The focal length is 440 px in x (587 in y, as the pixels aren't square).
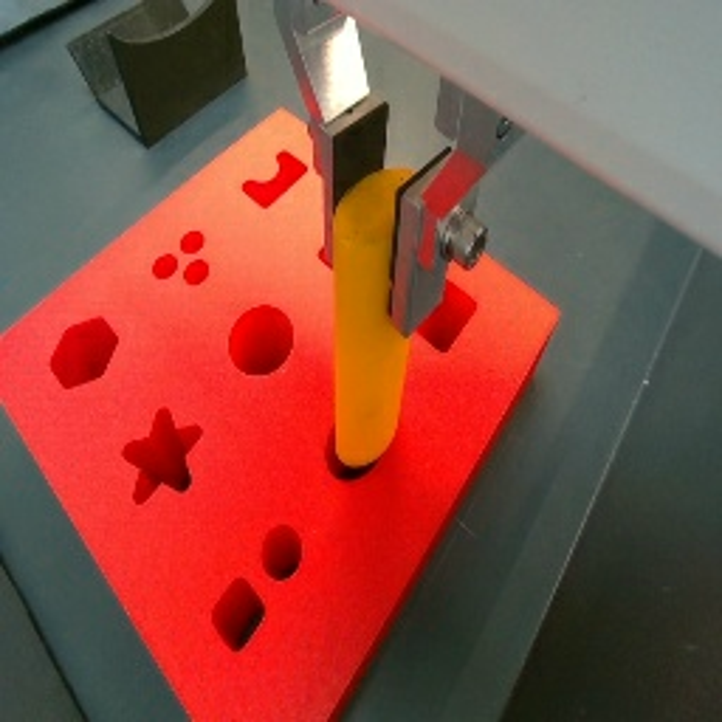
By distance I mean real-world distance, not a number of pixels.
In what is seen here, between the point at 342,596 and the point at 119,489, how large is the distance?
0.358 feet

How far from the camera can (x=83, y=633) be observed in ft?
0.727

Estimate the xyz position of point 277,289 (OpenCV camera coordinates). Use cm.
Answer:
(-4.3, -3.2, 25.4)

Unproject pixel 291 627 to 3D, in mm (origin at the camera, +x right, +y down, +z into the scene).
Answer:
(-24, 80, 178)

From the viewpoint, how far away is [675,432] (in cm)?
22.3

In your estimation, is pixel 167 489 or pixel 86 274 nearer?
pixel 167 489

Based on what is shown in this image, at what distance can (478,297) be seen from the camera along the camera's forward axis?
0.823ft

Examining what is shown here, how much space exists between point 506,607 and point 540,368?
12.0 centimetres

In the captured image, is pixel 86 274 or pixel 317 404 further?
pixel 86 274

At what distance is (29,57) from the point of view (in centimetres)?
45.7

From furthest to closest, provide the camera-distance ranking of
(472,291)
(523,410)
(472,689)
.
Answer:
(523,410) → (472,291) → (472,689)

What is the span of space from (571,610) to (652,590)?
45 mm

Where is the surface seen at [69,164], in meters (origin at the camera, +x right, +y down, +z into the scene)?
(-0.248, -0.131, 0.382)

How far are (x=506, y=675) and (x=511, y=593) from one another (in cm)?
3.0

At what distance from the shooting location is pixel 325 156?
0.425ft

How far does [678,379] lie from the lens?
25.2 centimetres

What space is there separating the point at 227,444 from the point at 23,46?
1.565ft

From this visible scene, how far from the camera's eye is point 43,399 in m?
0.223

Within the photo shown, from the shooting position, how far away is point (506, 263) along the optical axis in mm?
329

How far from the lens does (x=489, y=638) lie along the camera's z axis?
0.220 metres

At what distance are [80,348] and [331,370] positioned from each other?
0.481ft

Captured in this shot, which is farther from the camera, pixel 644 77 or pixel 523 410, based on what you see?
pixel 523 410

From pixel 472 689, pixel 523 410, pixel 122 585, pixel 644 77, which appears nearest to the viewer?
pixel 644 77
